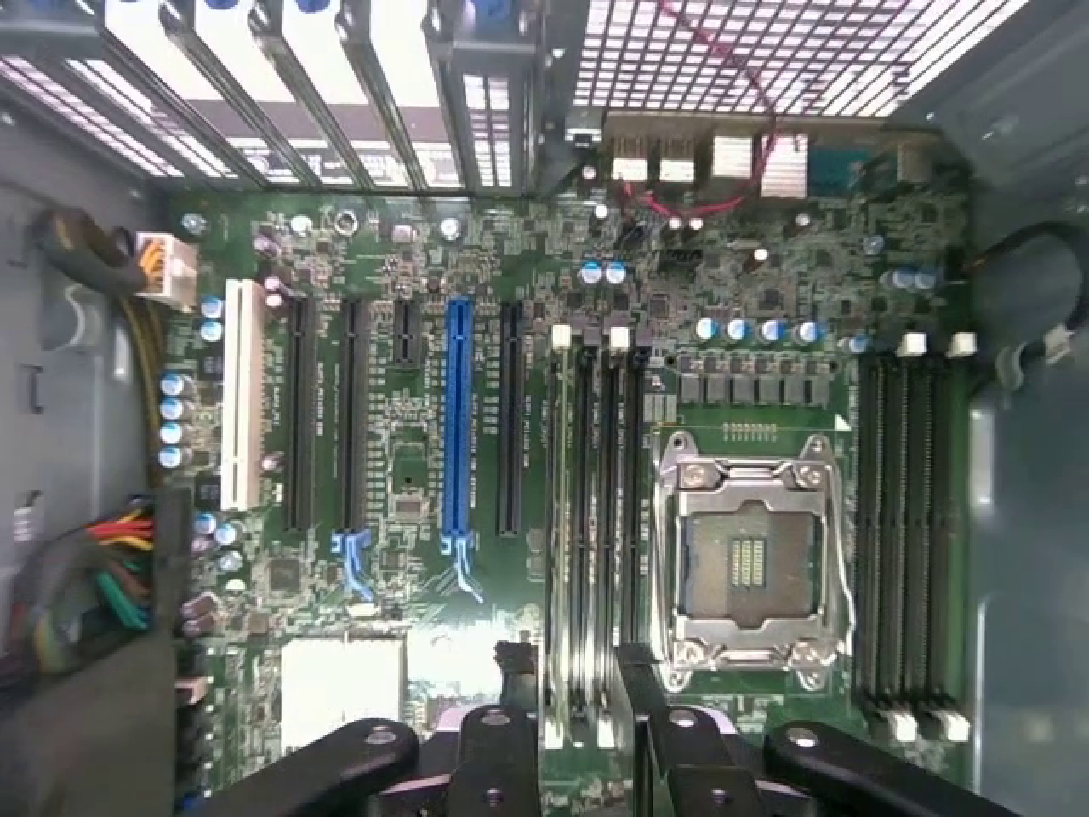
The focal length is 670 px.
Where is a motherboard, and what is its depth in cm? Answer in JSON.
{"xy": [569, 426], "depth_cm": 26.4}
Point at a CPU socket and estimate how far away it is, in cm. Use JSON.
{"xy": [746, 554], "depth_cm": 26.5}
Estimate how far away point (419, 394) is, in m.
0.264
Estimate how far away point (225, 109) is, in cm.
19.5
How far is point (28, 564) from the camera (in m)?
0.198
